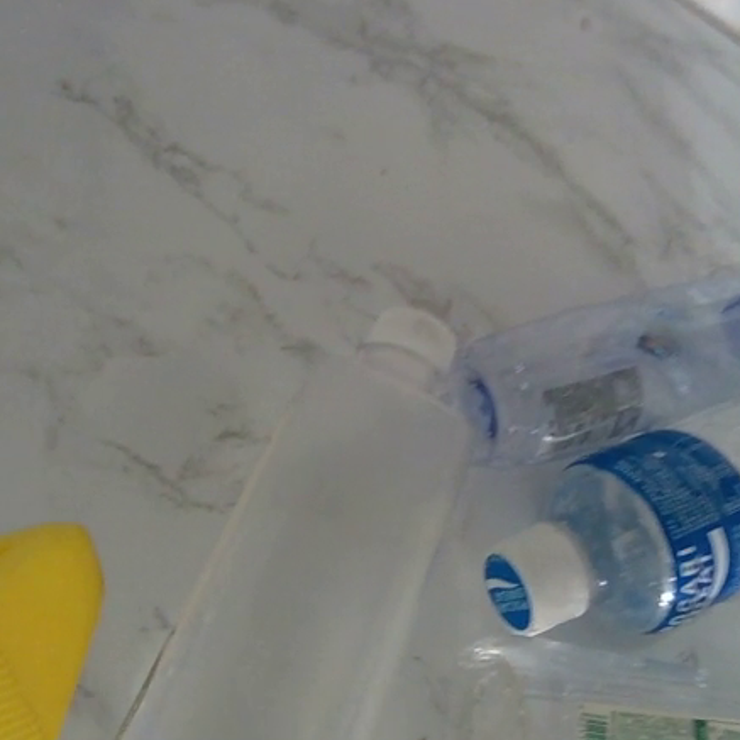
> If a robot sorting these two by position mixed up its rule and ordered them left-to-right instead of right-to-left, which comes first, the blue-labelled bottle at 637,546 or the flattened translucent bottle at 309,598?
The flattened translucent bottle
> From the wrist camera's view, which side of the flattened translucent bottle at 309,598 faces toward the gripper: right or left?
Right
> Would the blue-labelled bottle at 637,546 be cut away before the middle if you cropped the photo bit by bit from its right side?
Yes
